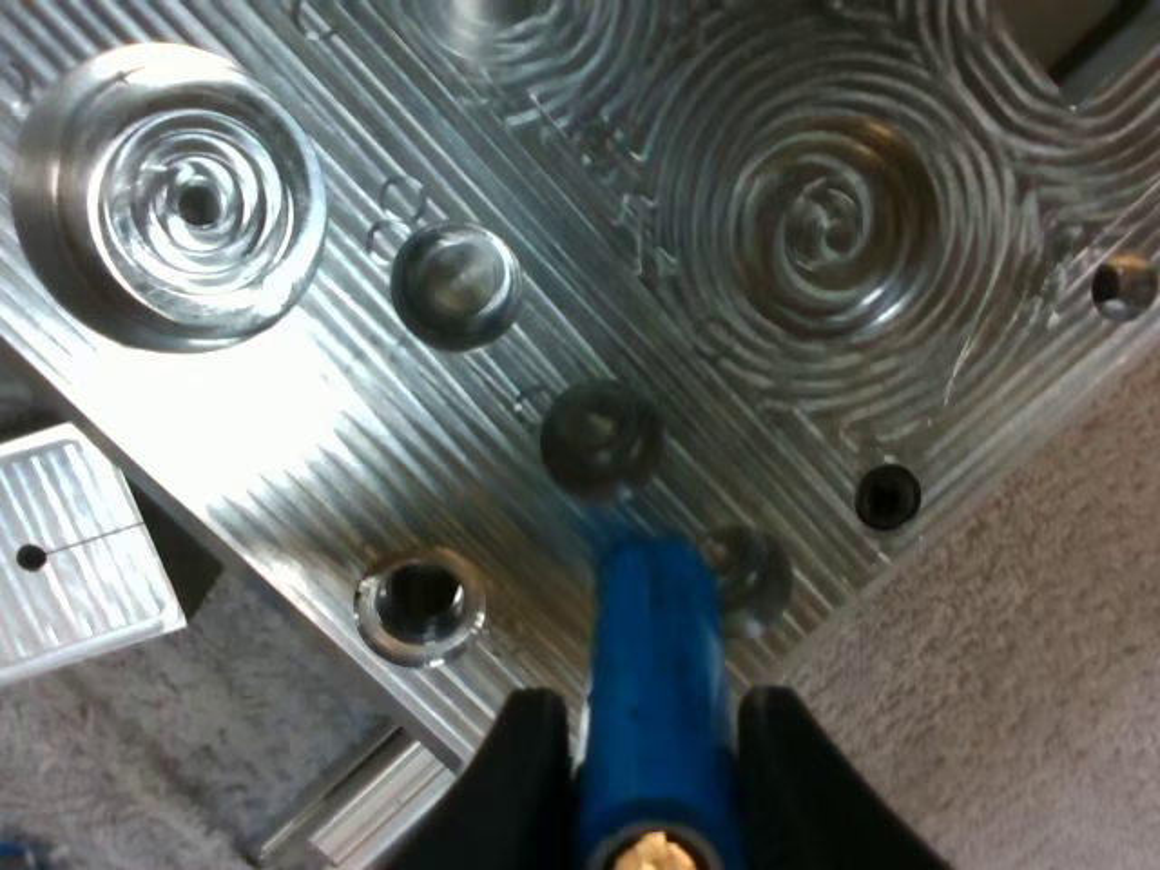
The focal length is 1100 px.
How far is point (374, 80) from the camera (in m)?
0.151
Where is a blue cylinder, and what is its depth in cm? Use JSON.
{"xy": [658, 760], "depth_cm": 9.4}
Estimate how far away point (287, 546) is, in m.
0.162
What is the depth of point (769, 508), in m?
0.169
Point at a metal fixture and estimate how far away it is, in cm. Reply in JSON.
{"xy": [171, 198], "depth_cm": 15.7}
